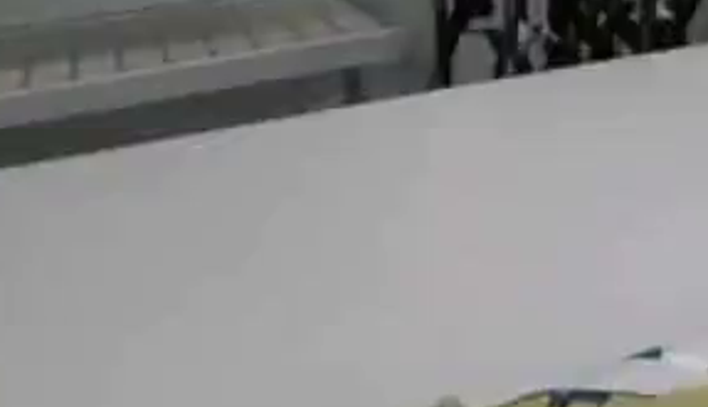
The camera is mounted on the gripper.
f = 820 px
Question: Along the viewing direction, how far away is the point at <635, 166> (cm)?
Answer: 47.7 centimetres

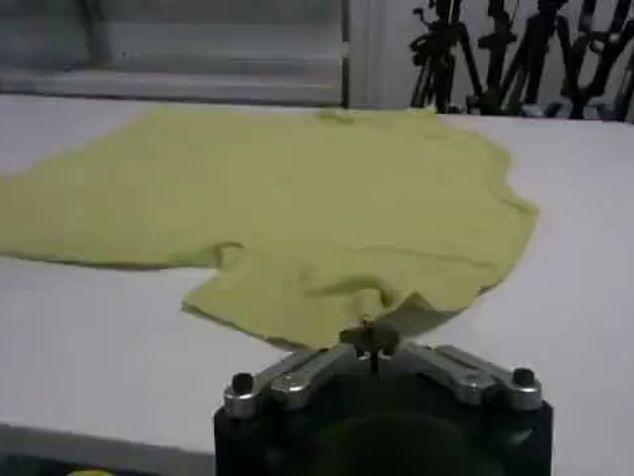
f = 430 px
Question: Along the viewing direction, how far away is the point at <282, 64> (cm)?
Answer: 138.7 centimetres

